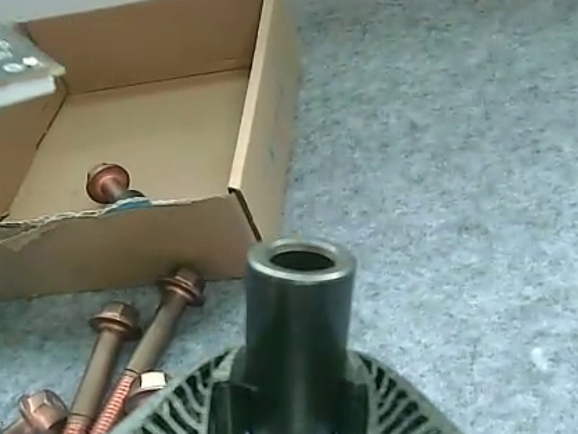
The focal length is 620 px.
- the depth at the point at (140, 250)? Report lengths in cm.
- 25.1 centimetres
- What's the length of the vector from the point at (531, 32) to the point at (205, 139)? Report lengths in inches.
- 7.0 inches
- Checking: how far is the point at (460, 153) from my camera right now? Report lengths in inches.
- 10.9 inches
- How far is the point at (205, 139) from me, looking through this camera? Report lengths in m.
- 0.329 metres
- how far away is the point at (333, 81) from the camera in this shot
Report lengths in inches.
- 13.4 inches
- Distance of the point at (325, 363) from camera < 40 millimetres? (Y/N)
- N
